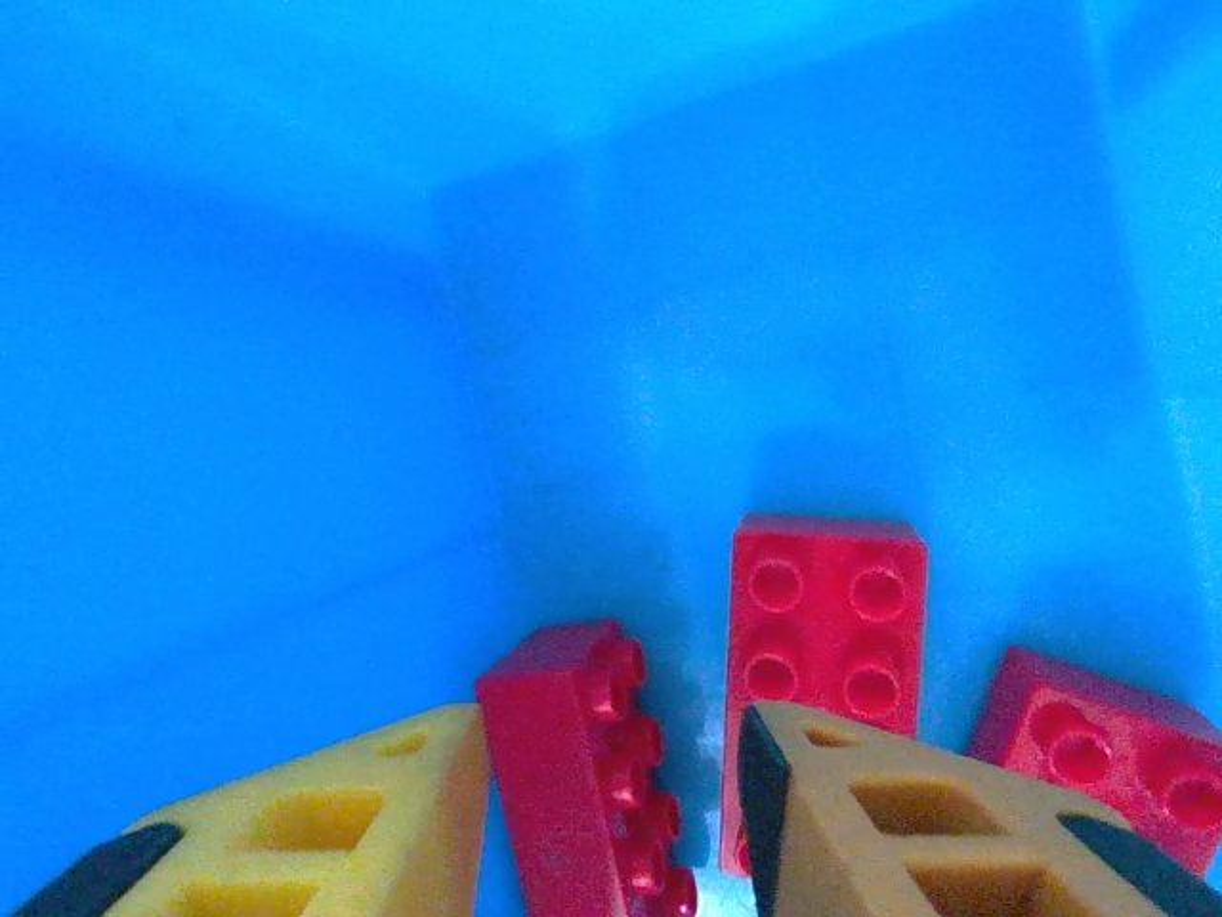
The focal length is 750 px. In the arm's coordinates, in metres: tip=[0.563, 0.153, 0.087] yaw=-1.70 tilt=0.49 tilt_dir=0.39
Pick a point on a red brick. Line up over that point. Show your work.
Red brick: pixel (583, 767)
Spot straight below the gripper: (691, 621)
Offset right in the picture ≈ -0.014 m
Offset up in the picture ≈ -0.018 m
Picture right, in the arm's axes = (cos(yaw), sin(yaw)) = (cos(-1.70), sin(-1.70)) = (-0.129, -0.992)
Picture up, in the arm's axes = (-sin(yaw), cos(yaw)) = (0.992, -0.129)
Move = offset right · picture right + offset up · picture up = -0.014 · (-0.129, -0.992) + (-0.018) · (0.992, -0.129) = (-0.016, 0.016) m
Target = tip + move = (0.563, 0.153) + (-0.016, 0.016) = (0.547, 0.169) m
Length of the move = √((-0.016)² + 0.016²) = 0.023 m
Lined up before the move (within 0.02 m)? 0.023 ≥ 0.02, so no
